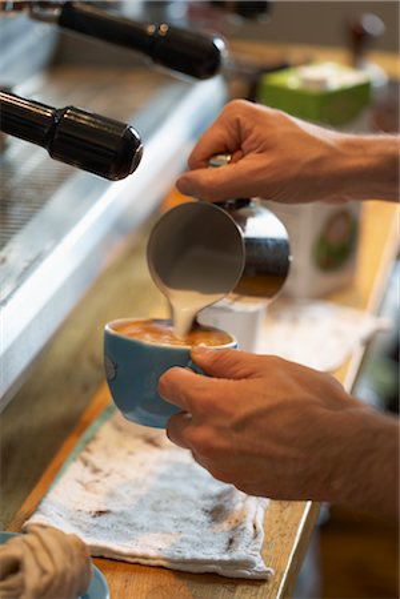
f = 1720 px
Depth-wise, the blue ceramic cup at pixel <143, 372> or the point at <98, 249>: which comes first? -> blue ceramic cup at pixel <143, 372>
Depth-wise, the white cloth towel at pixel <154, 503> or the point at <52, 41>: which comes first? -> white cloth towel at pixel <154, 503>
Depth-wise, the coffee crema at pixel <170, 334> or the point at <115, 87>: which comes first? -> coffee crema at pixel <170, 334>
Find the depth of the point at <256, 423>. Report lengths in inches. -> 42.6
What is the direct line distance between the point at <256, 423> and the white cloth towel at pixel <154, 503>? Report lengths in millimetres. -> 177
